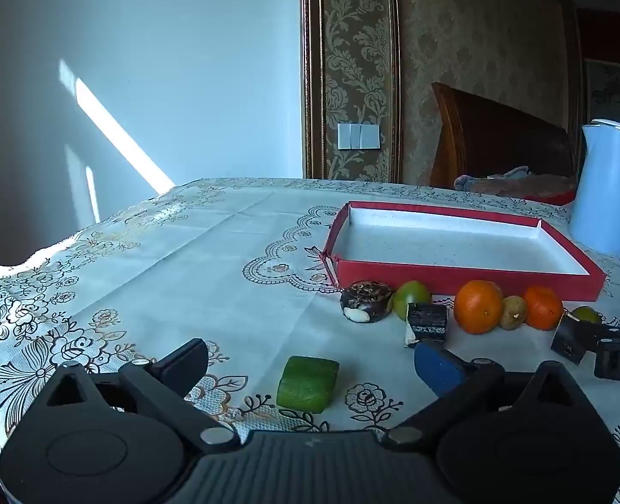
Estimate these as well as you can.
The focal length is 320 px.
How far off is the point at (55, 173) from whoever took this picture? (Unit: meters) 0.726 meters
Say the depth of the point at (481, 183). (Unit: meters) 1.166 meters
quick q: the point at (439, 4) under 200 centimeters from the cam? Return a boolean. True
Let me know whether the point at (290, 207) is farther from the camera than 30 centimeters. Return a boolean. True
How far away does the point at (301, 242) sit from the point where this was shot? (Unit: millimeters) 411 millimeters
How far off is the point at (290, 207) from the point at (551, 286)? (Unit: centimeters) 43.0 centimeters
